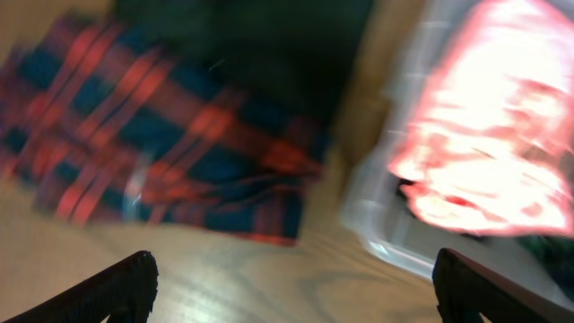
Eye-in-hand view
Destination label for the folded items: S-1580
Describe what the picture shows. A blurry view of a wooden surface with a dark blue and red plaid cloth, a dark cloth behind it, and a pale container holding a pink and white cloth on the right, with dark gripper tips at the bottom edge.
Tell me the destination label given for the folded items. The destination label is S-1580.
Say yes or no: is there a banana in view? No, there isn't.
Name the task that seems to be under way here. Sorting or packing clothes
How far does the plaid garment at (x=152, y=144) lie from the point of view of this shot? 0.283 m
